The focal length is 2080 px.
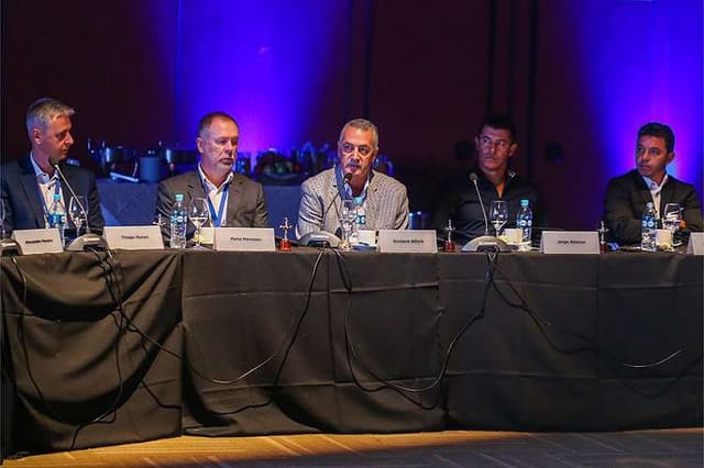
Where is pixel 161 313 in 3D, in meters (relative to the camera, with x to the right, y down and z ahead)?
(-0.64, 0.27, 6.96)

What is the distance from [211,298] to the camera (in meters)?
7.08

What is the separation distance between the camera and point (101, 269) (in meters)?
6.71

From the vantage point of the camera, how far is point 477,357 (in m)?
7.54

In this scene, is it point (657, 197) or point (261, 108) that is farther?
point (261, 108)

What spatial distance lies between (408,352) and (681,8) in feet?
19.9

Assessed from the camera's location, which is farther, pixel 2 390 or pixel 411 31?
pixel 411 31

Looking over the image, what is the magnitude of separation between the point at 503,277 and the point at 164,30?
573cm

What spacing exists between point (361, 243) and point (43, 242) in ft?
4.73

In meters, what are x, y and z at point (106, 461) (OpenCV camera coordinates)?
(-0.78, 0.72, 6.56)

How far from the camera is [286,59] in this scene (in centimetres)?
1328

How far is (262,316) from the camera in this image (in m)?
7.18

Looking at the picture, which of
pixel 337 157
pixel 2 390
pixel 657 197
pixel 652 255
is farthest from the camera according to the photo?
pixel 337 157

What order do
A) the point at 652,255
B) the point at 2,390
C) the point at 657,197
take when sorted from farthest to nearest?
1. the point at 657,197
2. the point at 652,255
3. the point at 2,390

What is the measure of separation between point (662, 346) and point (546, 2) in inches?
244

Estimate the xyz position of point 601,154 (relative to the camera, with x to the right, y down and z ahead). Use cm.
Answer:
(164, -52, 1369)

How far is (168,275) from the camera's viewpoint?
22.8 feet

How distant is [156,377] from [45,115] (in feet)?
5.21

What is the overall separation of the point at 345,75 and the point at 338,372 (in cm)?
626

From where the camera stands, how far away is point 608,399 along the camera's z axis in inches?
302

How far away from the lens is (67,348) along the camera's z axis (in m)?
6.63

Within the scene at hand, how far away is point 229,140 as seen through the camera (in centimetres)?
840

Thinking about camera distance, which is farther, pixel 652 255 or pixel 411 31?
pixel 411 31
